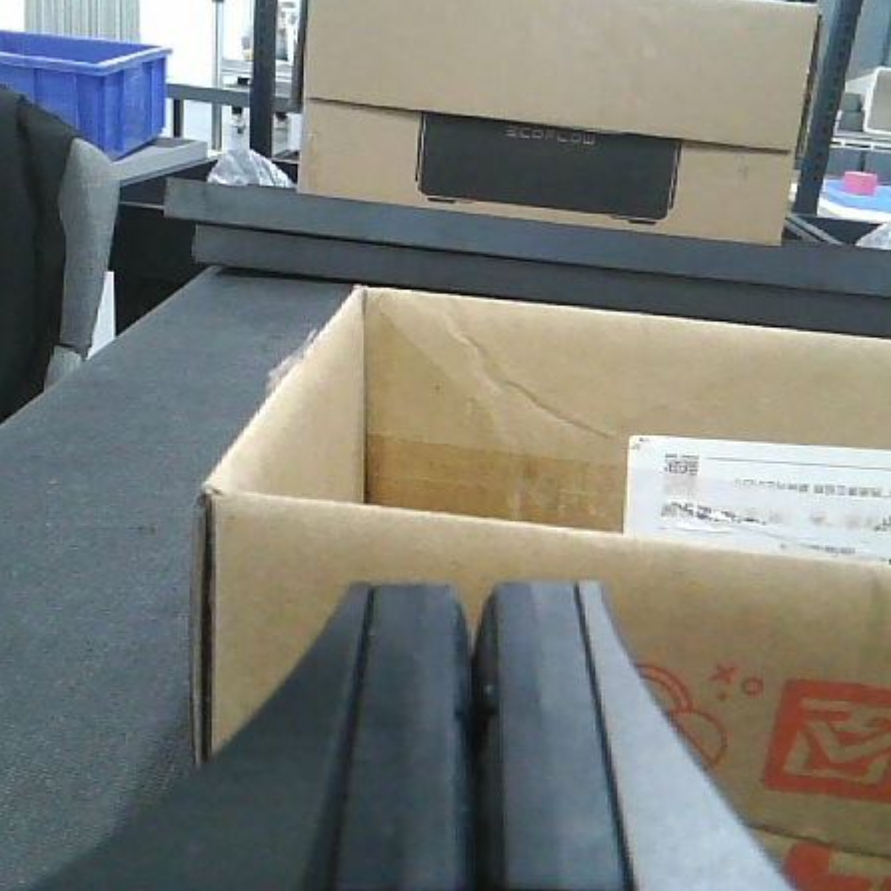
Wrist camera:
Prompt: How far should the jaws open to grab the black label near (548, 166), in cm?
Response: 7.6 centimeters.

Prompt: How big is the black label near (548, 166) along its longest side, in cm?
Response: 25.5 centimeters.

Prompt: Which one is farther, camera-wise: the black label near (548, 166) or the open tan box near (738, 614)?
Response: The black label.

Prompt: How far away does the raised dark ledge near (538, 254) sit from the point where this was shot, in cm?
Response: 93.9 centimeters.

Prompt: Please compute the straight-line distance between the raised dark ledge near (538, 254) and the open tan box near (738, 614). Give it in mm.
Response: 765 millimeters.

